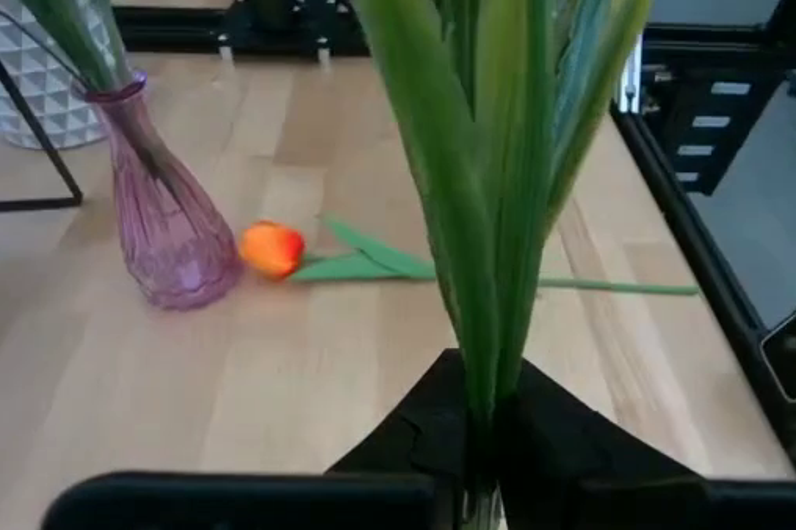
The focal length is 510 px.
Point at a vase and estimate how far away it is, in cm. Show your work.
Position in the image: (179, 248)
Edge pixels: (101, 93), (206, 303)
Size in the image = √((206 − 101)² + (303 − 93)²) = 235 px
True size ≈ 14.0 cm
Distance = focal length × true size / size in the image = 510 × 14.0 / 235 = 30.4 cm
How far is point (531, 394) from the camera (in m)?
0.080
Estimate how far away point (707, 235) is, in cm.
40.4
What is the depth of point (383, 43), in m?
0.068
